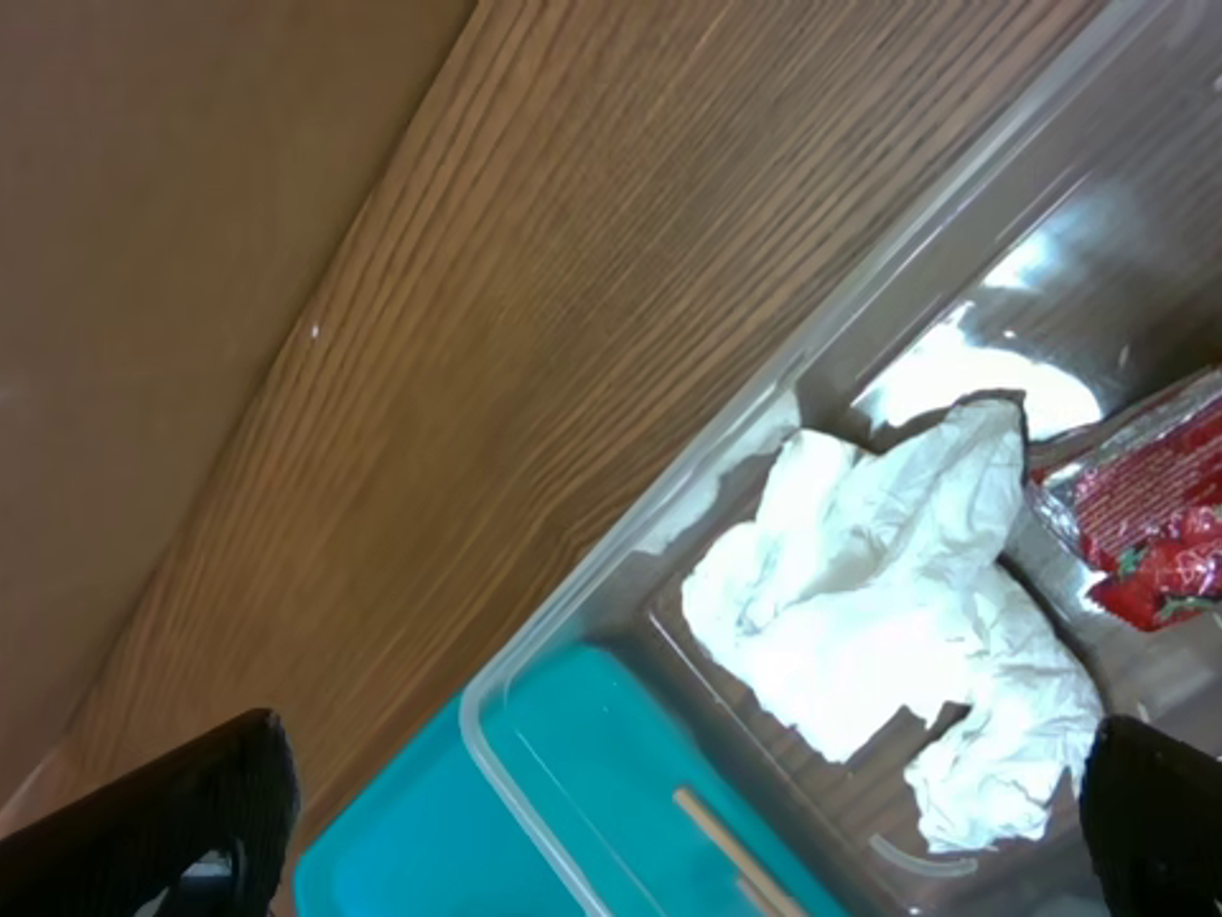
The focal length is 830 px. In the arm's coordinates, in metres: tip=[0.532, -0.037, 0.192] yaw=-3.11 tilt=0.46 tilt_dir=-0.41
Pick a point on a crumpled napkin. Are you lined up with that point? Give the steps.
Crumpled napkin: at (897, 612)
Where the gripper would land: (926, 442)
Error right in the image ~ -0.004 m
Error up in the image ~ -0.051 m
Image right, in the arm's axes = (cos(yaw), sin(yaw)) = (cos(-3.11), sin(-3.11)) = (-1.000, -0.032)
Image up, in the arm's axes = (-sin(yaw), cos(yaw)) = (0.032, -1.000)
Move = error right * image right + error up * image up = -0.004 * (-1.000, -0.032) + (-0.051) * (0.032, -1.000) = (0.002, 0.051) m
Target = tip + move = (0.532, -0.037) + (0.002, 0.051) = (0.534, 0.014) m
Distance to move = sqrt(0.002**2 + 0.051**2) = 0.051 m
Lined up (within 0.02 m)? 0.051 >= 0.02, so no
